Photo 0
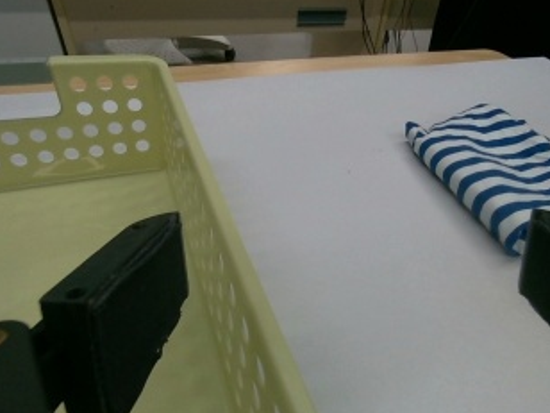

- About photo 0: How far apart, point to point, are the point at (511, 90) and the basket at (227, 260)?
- 49 cm
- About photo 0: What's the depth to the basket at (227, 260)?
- 14 cm
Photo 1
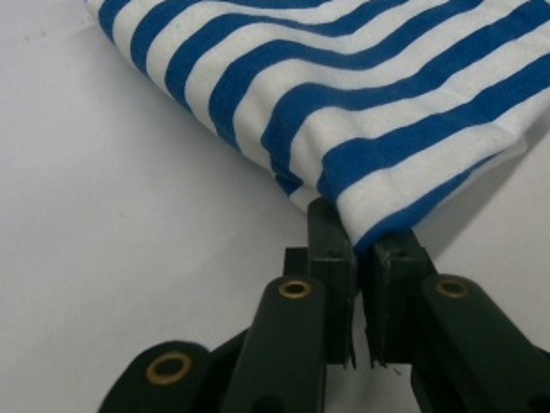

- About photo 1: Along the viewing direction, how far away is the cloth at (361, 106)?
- 10 cm
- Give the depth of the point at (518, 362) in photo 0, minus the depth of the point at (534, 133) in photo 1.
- 6 cm
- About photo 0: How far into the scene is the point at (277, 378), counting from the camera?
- 10 cm
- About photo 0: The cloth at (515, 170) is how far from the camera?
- 29 cm
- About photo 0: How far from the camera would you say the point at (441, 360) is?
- 19 cm
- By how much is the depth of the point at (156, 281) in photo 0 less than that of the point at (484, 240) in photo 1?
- 3 cm
